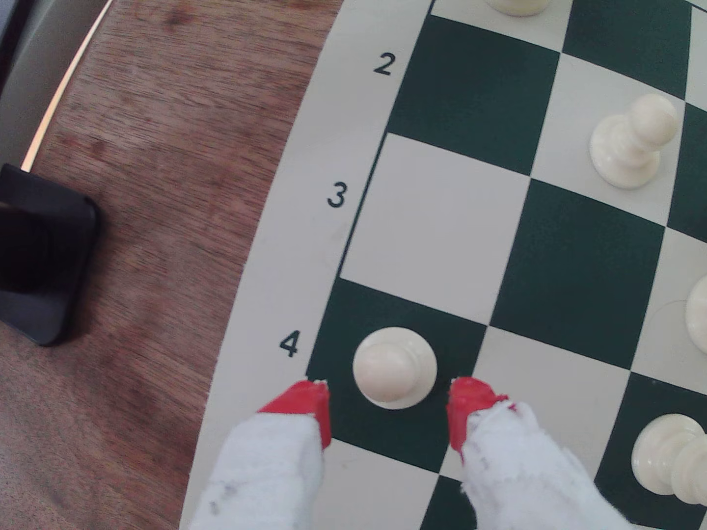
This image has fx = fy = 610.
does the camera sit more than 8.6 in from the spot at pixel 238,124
nope
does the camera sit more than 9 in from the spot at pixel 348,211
nope
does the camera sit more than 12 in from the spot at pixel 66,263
nope
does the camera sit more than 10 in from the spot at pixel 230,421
nope
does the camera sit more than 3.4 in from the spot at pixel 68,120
yep
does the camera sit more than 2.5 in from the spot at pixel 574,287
yep
